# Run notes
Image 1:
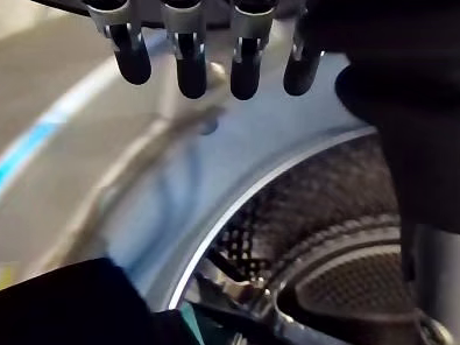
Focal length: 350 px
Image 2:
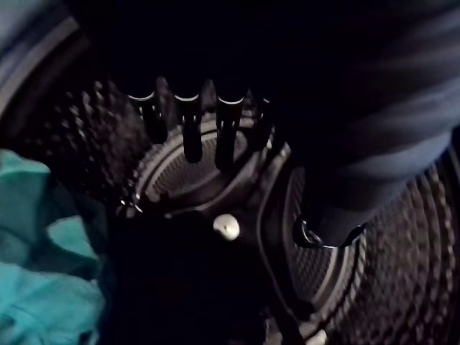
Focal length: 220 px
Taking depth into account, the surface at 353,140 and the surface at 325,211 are 36 mm apart.
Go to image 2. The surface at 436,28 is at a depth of 38 mm.
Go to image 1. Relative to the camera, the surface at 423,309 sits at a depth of 88 mm.
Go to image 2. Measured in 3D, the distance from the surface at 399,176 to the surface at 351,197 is 16 mm.
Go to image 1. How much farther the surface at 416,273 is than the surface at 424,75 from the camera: 31 mm.
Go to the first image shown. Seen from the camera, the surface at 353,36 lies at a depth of 57 mm.
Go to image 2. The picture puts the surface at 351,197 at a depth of 74 mm.
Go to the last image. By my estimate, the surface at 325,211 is 86 mm from the camera.
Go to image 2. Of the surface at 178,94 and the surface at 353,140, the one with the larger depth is the surface at 178,94.
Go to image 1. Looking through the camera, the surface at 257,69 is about 175 mm away.
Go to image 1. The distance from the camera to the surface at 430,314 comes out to 86 mm.
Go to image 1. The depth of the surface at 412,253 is 76 mm.
